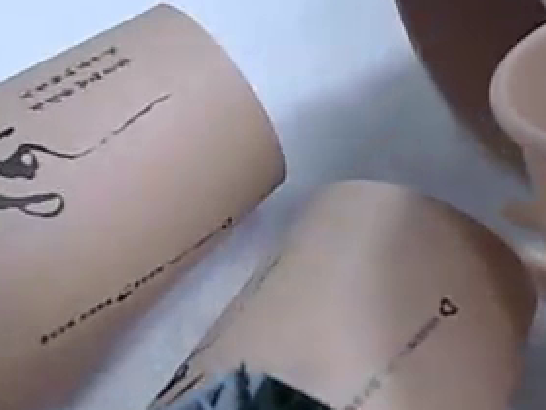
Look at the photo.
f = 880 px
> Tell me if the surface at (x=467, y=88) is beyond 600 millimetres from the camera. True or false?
false
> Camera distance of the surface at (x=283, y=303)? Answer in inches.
6.2 inches
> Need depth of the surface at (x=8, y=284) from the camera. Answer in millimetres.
173 millimetres
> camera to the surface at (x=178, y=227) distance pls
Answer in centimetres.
19.2 centimetres
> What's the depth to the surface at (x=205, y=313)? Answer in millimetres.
222 millimetres
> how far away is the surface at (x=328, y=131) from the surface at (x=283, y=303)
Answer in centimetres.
9.3 centimetres
